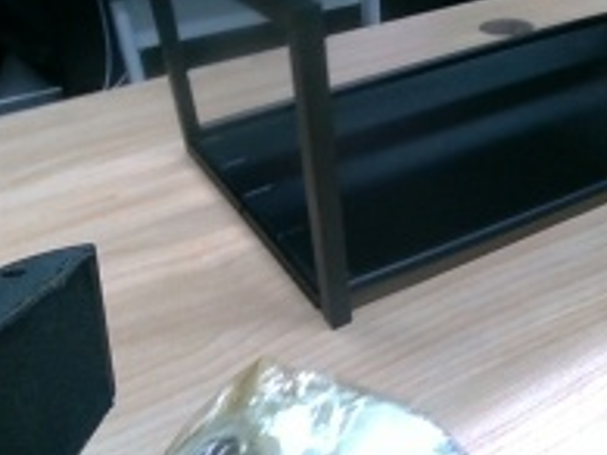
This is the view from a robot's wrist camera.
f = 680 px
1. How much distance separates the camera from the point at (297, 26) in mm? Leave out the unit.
201
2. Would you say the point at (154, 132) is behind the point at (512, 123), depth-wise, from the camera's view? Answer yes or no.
yes
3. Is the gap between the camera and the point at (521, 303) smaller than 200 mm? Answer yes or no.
no
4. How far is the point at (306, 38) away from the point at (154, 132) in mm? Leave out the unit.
254
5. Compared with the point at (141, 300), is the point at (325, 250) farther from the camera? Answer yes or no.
no
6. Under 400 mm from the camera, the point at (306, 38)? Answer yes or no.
yes
